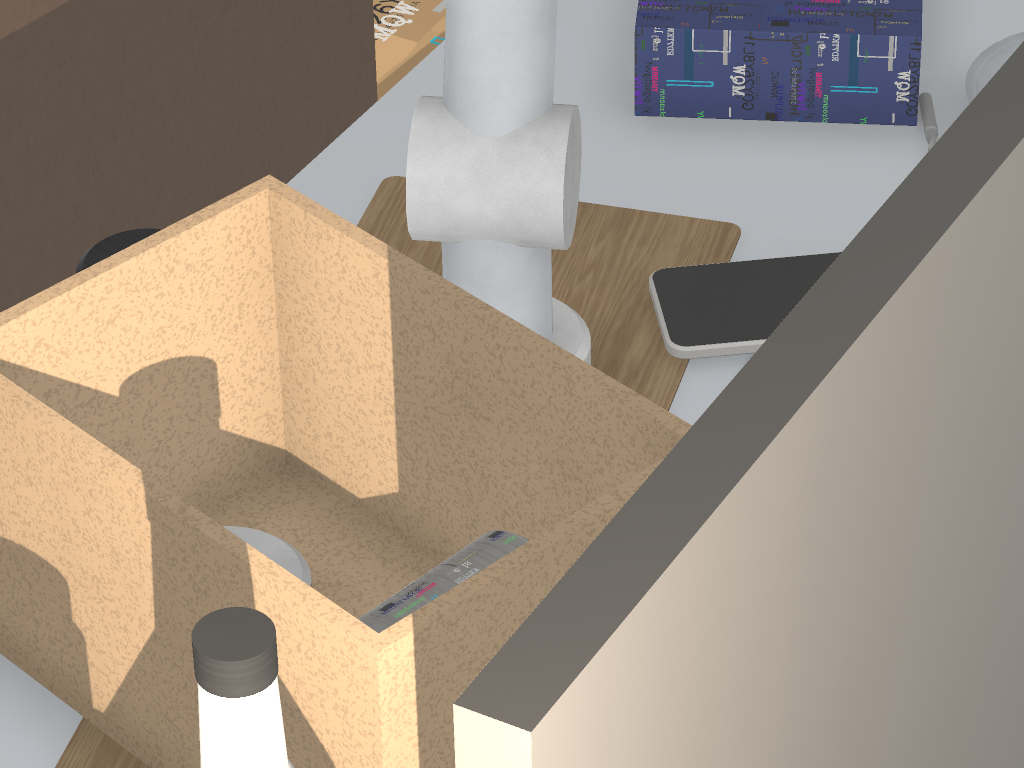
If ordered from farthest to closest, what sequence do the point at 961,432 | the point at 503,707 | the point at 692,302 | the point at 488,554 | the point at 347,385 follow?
the point at 692,302
the point at 347,385
the point at 488,554
the point at 961,432
the point at 503,707

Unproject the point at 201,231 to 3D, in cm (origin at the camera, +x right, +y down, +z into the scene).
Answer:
(-14.7, -7.2, 175.7)

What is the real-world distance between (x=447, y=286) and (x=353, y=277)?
6.5cm

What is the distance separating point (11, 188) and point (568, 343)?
2.349ft

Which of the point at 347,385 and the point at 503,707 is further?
the point at 347,385

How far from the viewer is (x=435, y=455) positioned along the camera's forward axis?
176.9 centimetres

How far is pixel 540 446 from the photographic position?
1699mm

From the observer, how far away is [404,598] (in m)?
1.617

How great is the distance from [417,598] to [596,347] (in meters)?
0.371

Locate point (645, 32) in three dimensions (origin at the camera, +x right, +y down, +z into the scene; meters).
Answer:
(0.076, -0.200, 2.109)

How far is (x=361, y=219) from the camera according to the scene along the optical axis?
6.755 feet

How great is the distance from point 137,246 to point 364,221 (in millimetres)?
333

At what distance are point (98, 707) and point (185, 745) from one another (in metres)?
0.068

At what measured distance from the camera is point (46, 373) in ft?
5.656

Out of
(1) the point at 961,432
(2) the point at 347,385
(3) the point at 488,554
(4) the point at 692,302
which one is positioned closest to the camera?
(1) the point at 961,432

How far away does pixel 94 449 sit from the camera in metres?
1.613

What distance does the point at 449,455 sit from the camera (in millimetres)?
1760

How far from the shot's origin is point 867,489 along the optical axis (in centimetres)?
97.8

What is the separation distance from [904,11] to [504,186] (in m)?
0.397

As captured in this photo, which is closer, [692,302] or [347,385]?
[347,385]

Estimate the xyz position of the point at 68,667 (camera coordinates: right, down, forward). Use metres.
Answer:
(-0.206, 0.132, 1.718)

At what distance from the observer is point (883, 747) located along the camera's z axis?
1.056 metres

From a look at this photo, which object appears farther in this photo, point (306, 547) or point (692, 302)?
point (692, 302)
